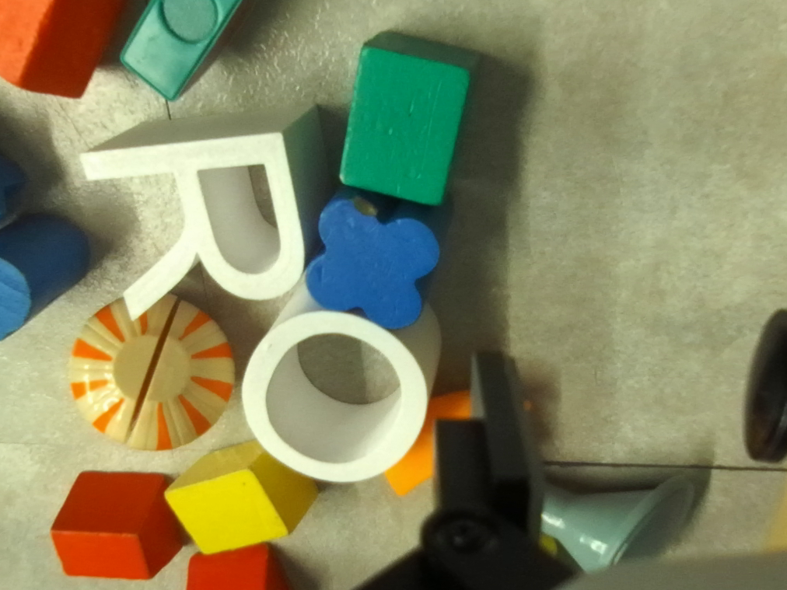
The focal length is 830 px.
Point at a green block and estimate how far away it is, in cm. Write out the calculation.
Position in the image: (414, 69)
Edge pixels: (352, 104), (458, 130)
Size in the image = √((458 − 352)² + (130 − 104)²) = 109 px
Actual size ≈ 3.1 cm
Distance = focal length × actual size ÷ size in the image = 830 × 3.1 ÷ 109 = 23.6 cm
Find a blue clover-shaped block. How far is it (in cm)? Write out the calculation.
Position in the image: (373, 264)
Edge pixels: (361, 313), (389, 196)
Size in the image = √((389 − 361)² + (313 − 196)²) = 120 px
Actual size ≈ 3.6 cm
Distance = focal length × actual size ÷ size in the image = 830 × 3.6 ÷ 120 = 24.9 cm
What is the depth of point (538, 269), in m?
0.284
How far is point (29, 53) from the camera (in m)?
0.239
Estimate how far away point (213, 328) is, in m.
0.298
